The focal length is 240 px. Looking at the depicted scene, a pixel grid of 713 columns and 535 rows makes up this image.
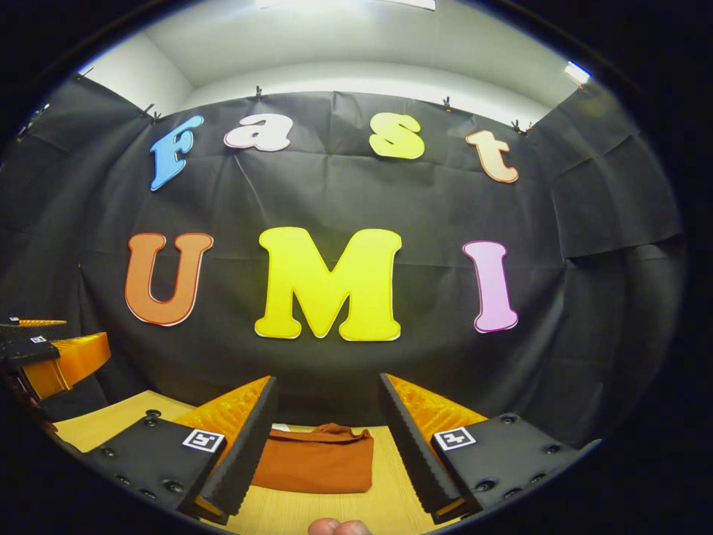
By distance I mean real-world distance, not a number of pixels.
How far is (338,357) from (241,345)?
0.24 meters

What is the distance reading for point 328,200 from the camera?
0.62 metres

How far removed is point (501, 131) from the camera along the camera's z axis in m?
0.79

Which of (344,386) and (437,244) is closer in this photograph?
(344,386)

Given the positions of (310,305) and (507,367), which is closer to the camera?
(310,305)

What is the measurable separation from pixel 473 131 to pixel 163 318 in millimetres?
1380

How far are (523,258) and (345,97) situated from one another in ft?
3.14

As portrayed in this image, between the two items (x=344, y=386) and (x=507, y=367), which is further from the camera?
(x=507, y=367)

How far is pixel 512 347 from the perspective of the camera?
2.031 ft

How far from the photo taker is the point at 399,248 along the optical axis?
0.61 m

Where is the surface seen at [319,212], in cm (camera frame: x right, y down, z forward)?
(-9.4, -16.4, 60.6)

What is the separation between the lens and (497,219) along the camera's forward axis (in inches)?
27.23

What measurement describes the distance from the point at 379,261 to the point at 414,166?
40.7 cm

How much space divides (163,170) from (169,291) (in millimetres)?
485

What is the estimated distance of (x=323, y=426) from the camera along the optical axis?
0.55 m

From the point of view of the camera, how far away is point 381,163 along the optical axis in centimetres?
69.3

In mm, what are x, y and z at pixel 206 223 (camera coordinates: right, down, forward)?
(-411, -144, 551)

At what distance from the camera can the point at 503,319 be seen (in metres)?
0.61

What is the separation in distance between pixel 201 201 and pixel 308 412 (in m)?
0.75

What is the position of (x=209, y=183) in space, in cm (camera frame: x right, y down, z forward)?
(-42.8, -29.1, 57.0)

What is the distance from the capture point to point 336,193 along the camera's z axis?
2.080ft
